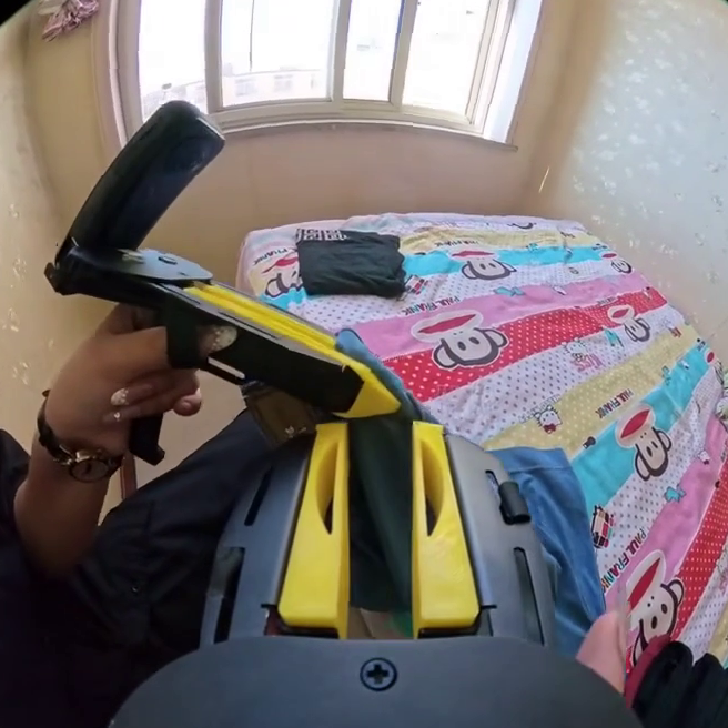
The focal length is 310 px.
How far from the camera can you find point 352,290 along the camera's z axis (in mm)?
697

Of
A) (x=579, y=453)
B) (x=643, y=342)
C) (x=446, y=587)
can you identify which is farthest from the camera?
(x=643, y=342)

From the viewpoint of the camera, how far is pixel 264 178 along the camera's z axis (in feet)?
3.72

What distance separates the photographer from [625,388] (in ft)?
1.89

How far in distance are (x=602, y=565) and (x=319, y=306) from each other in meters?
0.70

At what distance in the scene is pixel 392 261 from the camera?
787 mm

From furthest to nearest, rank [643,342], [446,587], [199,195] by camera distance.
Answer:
[199,195], [643,342], [446,587]

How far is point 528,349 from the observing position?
2.048ft

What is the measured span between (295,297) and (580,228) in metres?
1.51

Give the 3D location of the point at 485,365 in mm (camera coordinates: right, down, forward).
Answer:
(231, -3, 573)

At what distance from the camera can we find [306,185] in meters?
1.22

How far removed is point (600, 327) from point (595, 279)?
0.37 m

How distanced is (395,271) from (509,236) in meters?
0.59

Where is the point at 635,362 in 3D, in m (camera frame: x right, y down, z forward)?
(0.726, -0.047, 0.652)

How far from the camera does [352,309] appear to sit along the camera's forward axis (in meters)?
0.66

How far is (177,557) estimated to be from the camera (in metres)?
0.30

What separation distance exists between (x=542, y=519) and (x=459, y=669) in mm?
440

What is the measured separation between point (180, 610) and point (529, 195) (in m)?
2.23

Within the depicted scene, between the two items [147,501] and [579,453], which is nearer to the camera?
[147,501]

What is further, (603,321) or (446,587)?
(603,321)

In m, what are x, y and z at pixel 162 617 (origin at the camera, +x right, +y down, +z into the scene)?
(-0.260, 0.291, 0.249)

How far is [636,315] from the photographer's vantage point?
0.84m
